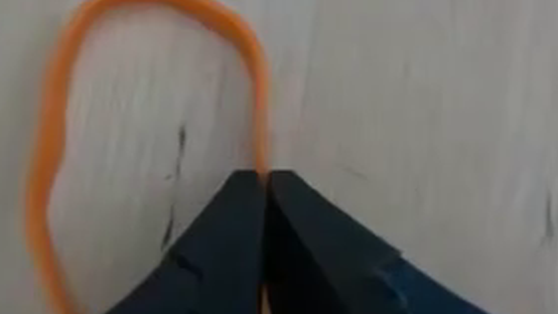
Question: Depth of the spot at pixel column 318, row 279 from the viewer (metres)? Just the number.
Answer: 0.074

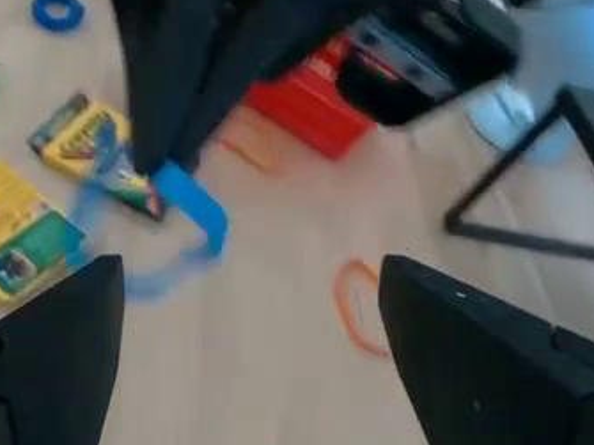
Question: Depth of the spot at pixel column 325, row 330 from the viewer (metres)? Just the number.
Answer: 0.401

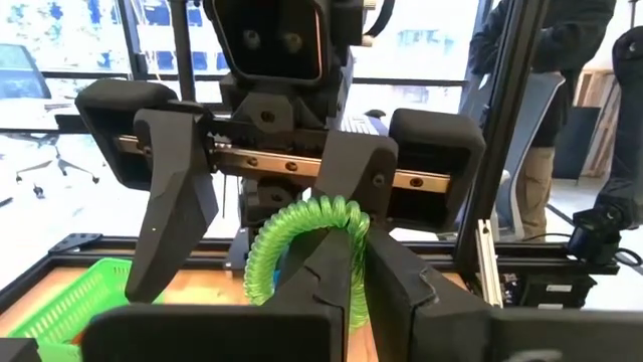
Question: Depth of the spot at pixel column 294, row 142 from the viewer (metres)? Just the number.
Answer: 0.162

